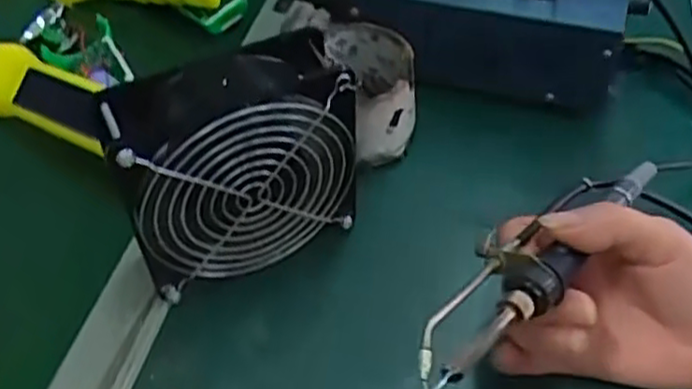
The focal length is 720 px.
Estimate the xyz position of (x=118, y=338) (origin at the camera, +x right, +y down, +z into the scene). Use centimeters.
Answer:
(-11.8, 7.4, 37.2)

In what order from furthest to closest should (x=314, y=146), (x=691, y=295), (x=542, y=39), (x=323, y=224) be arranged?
1. (x=542, y=39)
2. (x=323, y=224)
3. (x=314, y=146)
4. (x=691, y=295)

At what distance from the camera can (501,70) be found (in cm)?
46.4

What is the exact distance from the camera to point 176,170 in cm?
32.5

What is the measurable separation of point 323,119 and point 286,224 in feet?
0.22

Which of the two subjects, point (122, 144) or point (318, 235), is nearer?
point (122, 144)

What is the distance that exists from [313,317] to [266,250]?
4.4cm

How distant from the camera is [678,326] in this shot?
12.51 inches

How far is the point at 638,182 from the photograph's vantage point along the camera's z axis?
37.1 centimetres

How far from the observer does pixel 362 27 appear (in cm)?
44.5

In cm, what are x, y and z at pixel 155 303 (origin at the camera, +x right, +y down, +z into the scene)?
(-10.1, 5.8, 38.0)

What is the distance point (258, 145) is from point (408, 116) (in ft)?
0.43

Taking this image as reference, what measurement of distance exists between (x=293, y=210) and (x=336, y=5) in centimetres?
17.1

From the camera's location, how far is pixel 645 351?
1.066 feet

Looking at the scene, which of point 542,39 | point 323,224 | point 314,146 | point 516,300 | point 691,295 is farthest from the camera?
point 542,39

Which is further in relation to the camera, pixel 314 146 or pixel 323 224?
pixel 323 224

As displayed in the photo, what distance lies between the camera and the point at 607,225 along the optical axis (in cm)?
30.3

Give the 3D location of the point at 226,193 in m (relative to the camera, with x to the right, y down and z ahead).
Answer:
(-0.057, -0.001, 0.343)

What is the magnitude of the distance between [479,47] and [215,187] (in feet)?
0.68

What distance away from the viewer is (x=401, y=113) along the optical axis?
0.43 metres

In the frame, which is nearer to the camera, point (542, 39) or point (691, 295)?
point (691, 295)

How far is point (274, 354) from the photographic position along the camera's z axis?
0.36m

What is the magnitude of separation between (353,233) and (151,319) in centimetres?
12.1
